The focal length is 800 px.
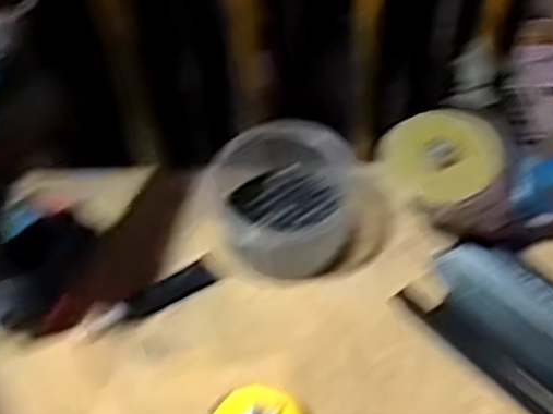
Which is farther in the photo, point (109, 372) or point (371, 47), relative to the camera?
point (371, 47)

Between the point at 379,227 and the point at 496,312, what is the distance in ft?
0.42

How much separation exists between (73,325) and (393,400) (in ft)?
0.85

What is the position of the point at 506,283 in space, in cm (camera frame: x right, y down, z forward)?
(18.8, 6.3, 63.7)

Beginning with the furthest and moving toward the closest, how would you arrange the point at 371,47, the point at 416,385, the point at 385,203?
the point at 371,47 > the point at 385,203 > the point at 416,385

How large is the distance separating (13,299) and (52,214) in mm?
83

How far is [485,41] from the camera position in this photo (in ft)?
2.92

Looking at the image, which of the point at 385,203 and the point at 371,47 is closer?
the point at 385,203

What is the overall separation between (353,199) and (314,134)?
0.07 meters

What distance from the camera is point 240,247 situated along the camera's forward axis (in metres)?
0.69

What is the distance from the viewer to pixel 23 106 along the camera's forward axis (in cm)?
113.8

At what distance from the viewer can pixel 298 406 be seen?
1.990ft

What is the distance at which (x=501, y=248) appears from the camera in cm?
65.8

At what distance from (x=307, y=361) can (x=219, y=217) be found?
0.15 m

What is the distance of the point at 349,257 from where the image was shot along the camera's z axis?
69.7 centimetres

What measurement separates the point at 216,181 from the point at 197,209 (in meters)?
0.03

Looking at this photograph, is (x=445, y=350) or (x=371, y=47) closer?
(x=445, y=350)

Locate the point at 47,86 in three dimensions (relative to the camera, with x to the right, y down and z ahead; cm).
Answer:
(-31.5, -16.8, 114.7)

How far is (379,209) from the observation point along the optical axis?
0.69 metres

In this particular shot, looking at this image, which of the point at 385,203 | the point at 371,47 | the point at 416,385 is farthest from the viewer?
the point at 371,47

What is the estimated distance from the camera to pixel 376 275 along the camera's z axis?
2.224 feet

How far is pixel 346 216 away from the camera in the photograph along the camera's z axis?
0.70 meters

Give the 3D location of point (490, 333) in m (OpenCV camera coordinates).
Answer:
(0.172, 0.103, 0.631)
